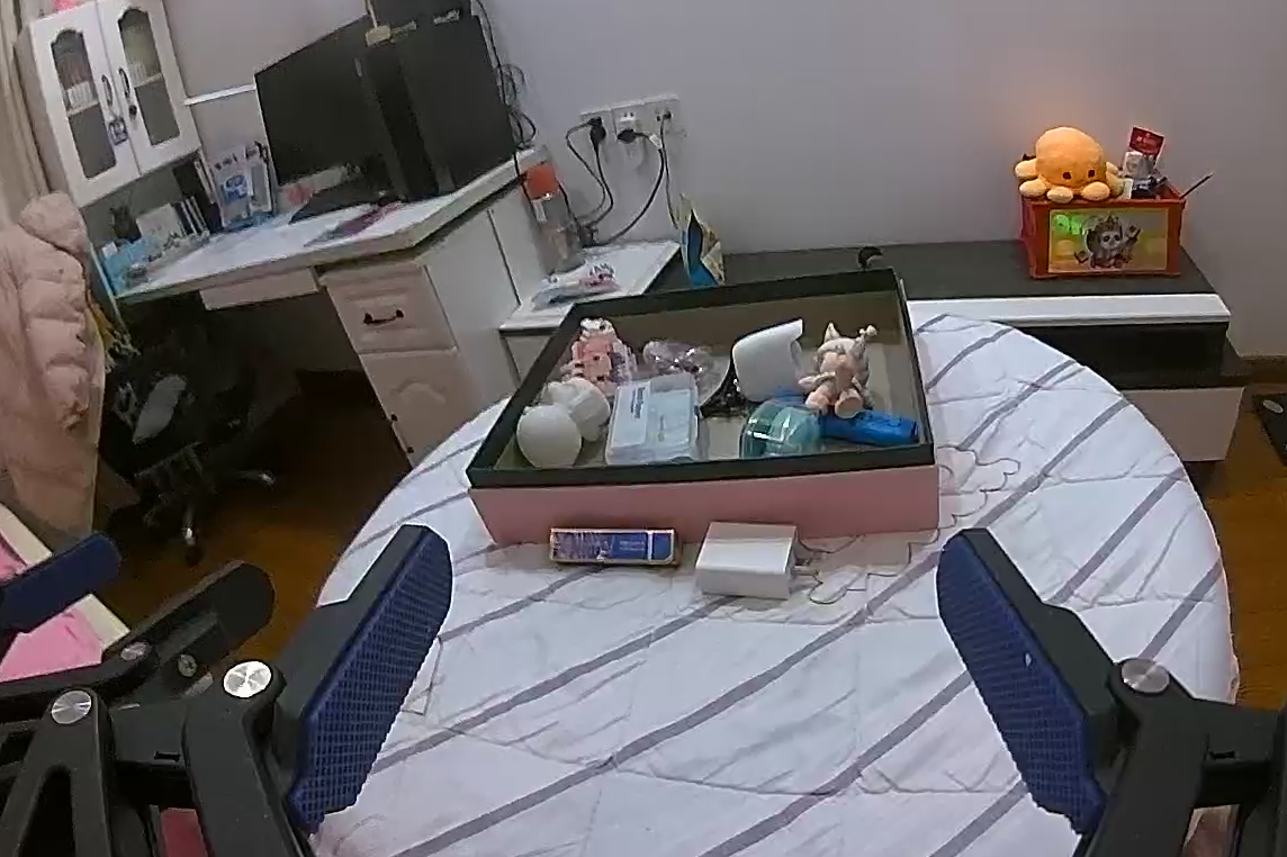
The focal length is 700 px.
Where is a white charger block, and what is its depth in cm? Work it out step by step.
Location: (749, 558)
Endpoints: (697, 558), (795, 563)
Span in pixels = sqrt((795 - 697)^2 + (563 - 558)^2) = 98 px
True span ≈ 5.2 cm
Distance = focal length * true span / span in pixels = 700 * 5.2 / 98 = 37.1 cm
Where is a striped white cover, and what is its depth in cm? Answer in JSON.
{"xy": [761, 764], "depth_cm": 26.3}
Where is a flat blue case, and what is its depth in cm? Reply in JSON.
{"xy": [614, 547], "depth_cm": 39.2}
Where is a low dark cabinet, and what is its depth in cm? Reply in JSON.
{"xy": [1098, 303], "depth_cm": 109.8}
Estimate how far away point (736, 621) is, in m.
0.342
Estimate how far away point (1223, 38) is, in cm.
101.7
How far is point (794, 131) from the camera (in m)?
1.445
